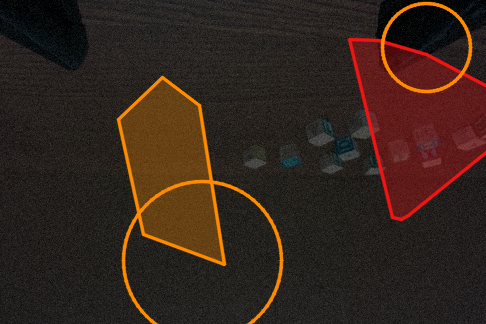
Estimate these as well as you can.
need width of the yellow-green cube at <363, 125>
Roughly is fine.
I'd say 44 mm.
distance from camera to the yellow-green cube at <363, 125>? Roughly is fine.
I'd say 430 mm.
